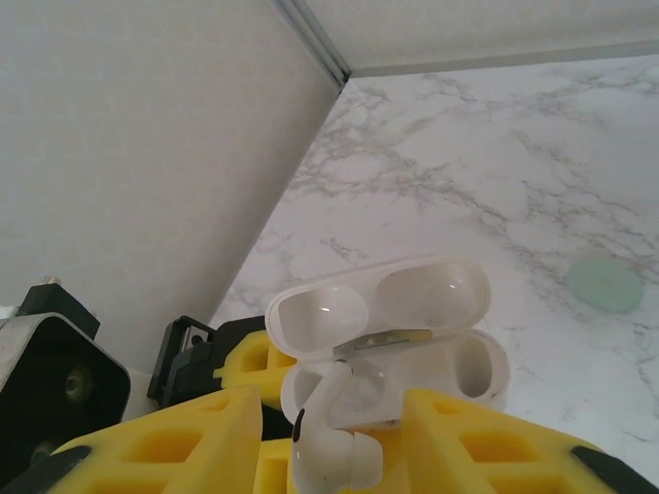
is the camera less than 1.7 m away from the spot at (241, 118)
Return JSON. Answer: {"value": true}
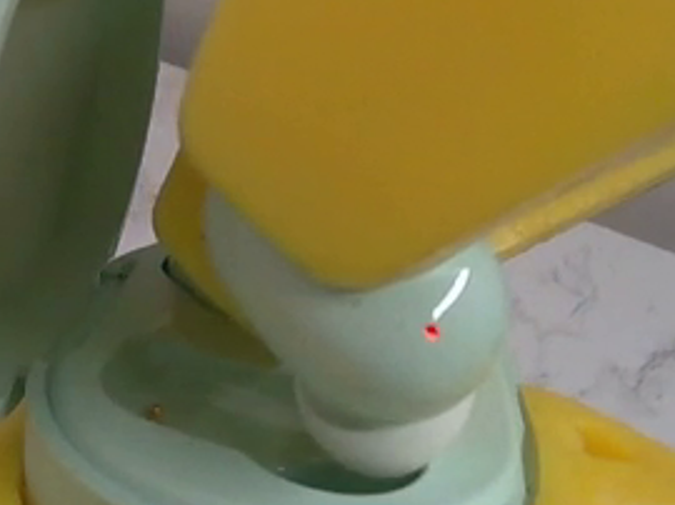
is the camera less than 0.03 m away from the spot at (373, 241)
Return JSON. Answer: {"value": false}
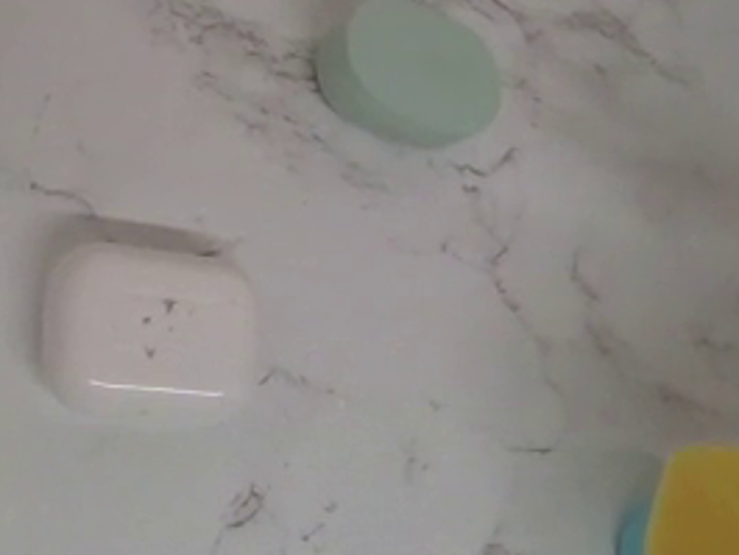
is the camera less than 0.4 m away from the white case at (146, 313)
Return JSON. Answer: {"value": true}
